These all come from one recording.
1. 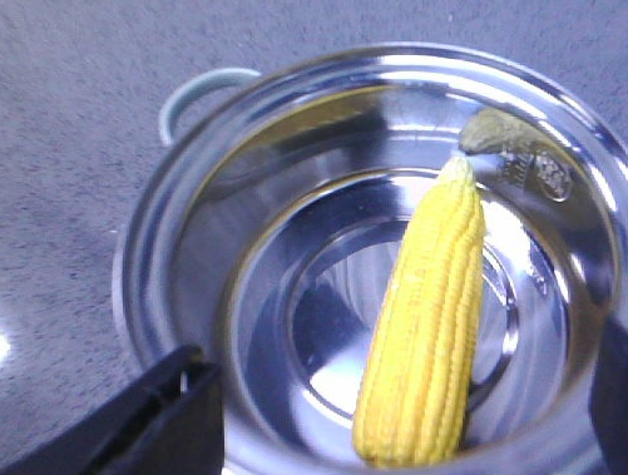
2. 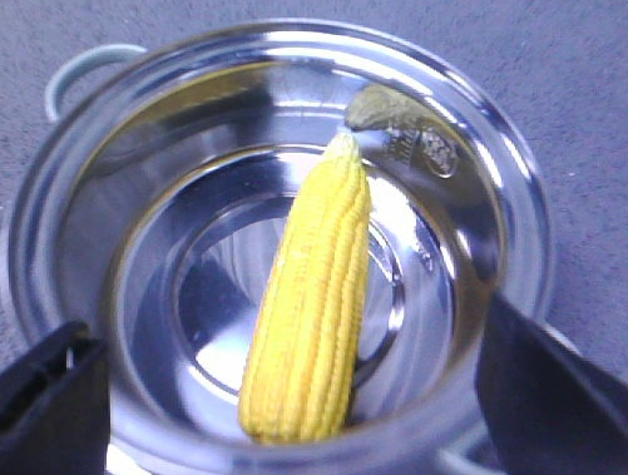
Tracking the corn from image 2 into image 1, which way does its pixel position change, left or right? right
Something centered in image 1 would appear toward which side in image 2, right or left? left
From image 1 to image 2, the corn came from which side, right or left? right
